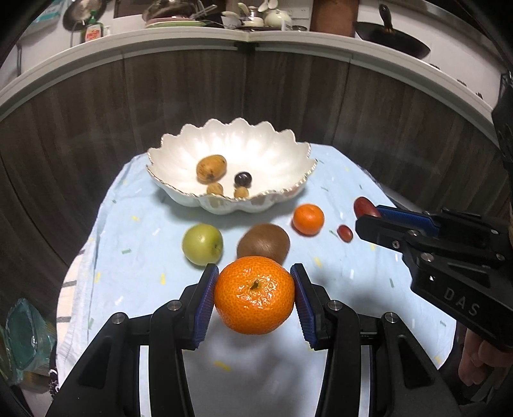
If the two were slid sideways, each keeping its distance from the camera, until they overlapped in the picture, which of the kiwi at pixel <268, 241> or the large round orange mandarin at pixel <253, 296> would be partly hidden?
the kiwi

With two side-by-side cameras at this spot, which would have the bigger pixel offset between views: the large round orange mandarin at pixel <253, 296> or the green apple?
the large round orange mandarin

